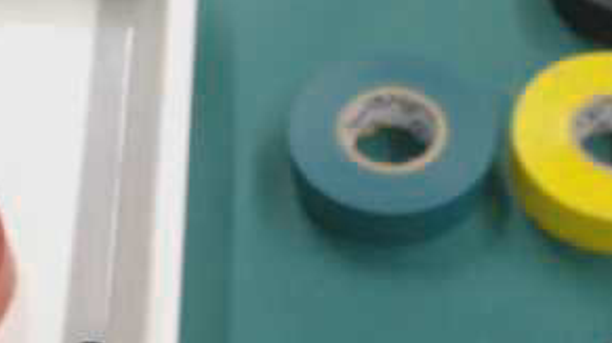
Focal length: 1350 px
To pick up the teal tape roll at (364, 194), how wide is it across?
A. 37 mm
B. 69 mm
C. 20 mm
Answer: B
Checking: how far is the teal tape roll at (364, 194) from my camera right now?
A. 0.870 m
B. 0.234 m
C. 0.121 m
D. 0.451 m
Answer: D
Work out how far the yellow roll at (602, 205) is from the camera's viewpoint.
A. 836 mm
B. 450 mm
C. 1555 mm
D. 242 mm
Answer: B
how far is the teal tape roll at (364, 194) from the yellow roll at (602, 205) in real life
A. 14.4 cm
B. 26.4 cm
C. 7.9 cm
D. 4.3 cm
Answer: C
